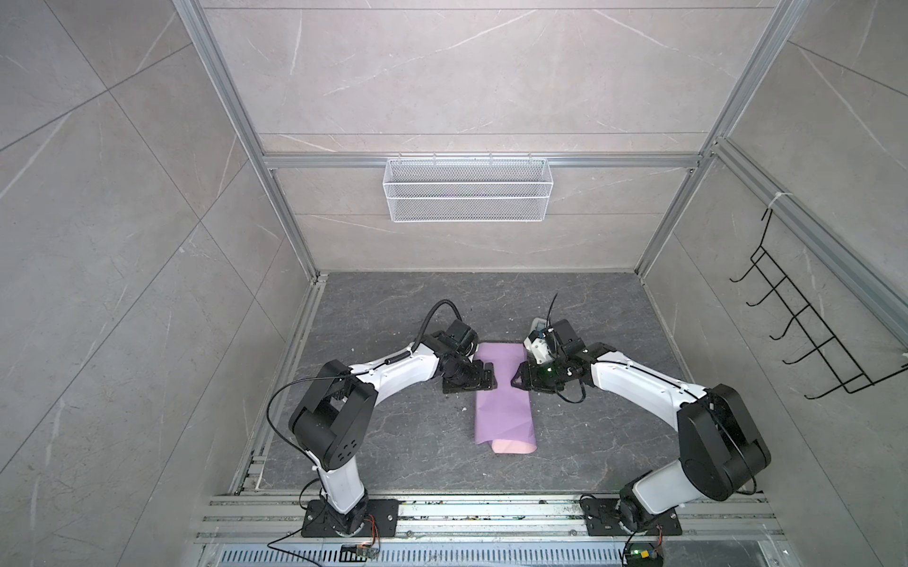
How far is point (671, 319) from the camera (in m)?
1.113
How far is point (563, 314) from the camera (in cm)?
111.4
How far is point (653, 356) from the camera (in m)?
1.022
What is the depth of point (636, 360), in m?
1.007
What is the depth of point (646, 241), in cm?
117.2
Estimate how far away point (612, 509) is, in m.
0.758
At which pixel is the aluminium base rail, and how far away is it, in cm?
(554, 524), 74.6 cm
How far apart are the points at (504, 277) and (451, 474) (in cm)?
66.3
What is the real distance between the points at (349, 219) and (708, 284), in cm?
107.5
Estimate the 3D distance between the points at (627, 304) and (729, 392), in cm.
71.1
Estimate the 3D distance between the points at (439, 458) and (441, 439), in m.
0.044
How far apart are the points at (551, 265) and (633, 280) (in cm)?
30.7
